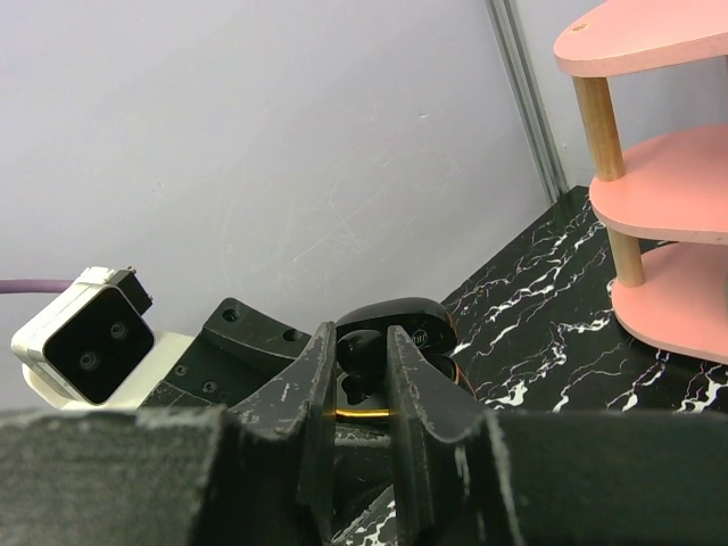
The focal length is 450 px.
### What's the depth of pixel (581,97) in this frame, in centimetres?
44.4 centimetres.

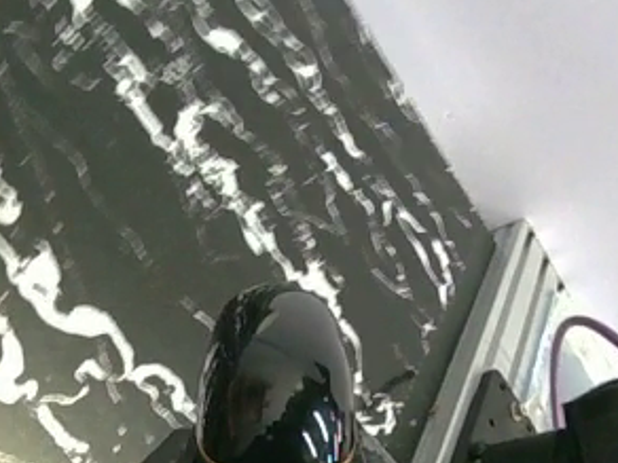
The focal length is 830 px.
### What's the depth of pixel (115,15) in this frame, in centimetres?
43.0 centimetres.

